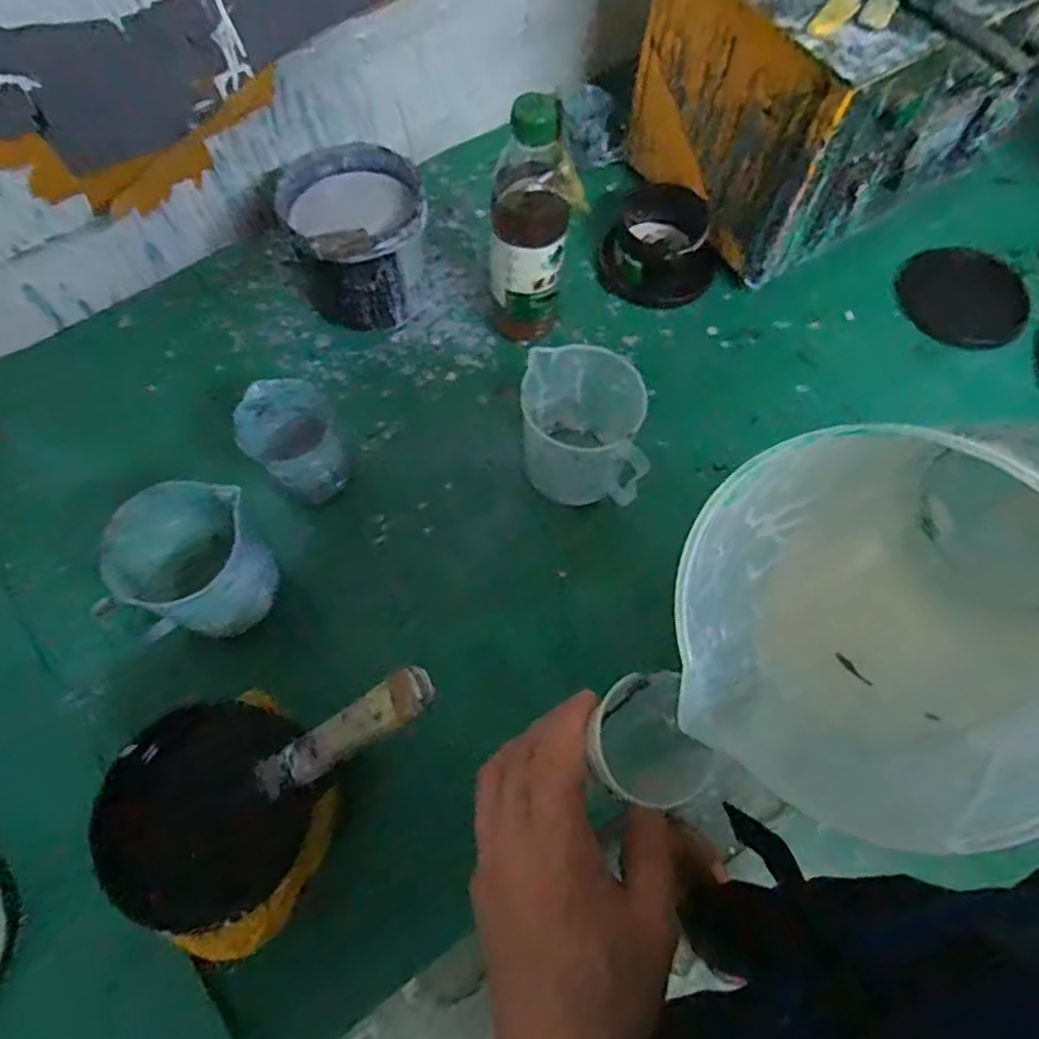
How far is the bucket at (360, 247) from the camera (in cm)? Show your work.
Opposite edges: (354, 142), (354, 330)
Real span: about 17.7 cm
Span in pixels = 330 - 142 = 188 px
Focal length: about 690 px
Depth = focal length * real span / span in pixels = 690 * 17.7 / 188 = 65.0 cm
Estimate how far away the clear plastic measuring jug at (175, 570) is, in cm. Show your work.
Opposite edges: (99, 567), (278, 567)
Real span: about 14.0 cm
Span in pixels = 278 - 99 = 179 px
Depth = focal length * real span / span in pixels = 690 * 14.0 / 179 = 54.0 cm
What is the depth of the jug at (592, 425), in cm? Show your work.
Opposite edges: (582, 343), (582, 506)
Real span: about 13.7 cm
Span in pixels = 506 - 343 = 163 px
Depth = focal length * real span / span in pixels = 690 * 13.7 / 163 = 58.0 cm
